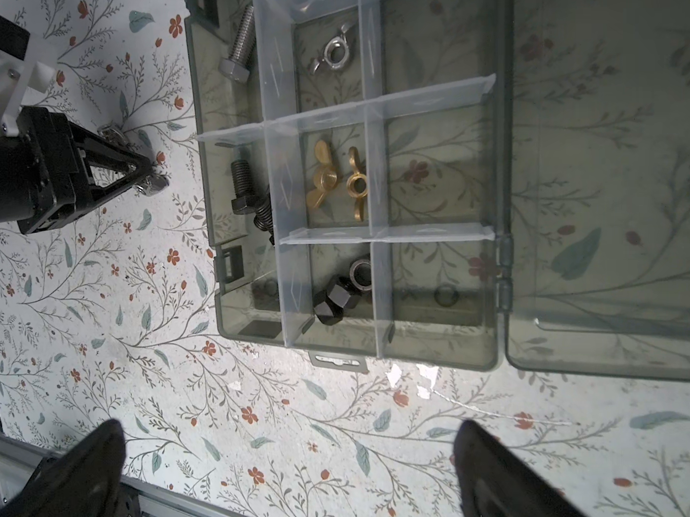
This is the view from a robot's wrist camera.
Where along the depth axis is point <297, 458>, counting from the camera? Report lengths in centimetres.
31.9
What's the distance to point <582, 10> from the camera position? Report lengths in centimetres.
20.6
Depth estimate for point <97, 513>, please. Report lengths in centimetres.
7.0
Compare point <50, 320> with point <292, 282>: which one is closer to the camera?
point <292, 282>
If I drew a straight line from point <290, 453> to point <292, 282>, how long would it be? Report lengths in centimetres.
17.9
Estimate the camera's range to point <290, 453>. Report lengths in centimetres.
32.1
